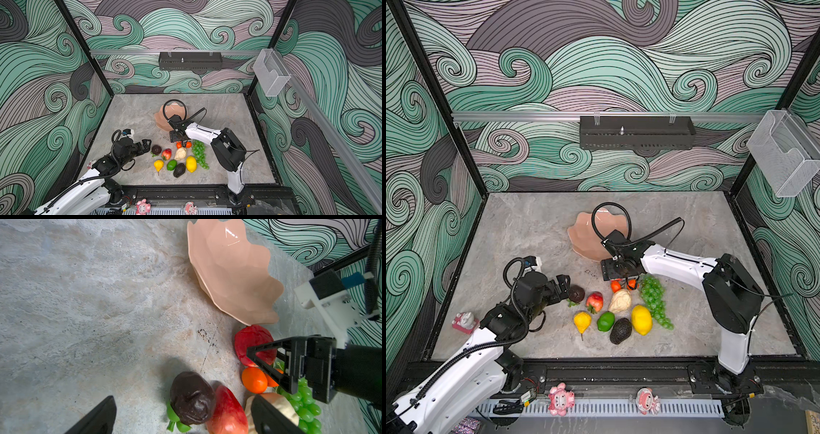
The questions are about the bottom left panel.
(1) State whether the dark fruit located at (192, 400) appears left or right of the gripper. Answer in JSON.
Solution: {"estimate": "right"}
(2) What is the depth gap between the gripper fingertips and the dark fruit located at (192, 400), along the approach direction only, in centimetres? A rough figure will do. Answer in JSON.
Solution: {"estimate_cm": 4}
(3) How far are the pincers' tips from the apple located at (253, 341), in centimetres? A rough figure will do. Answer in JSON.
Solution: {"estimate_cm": 20}
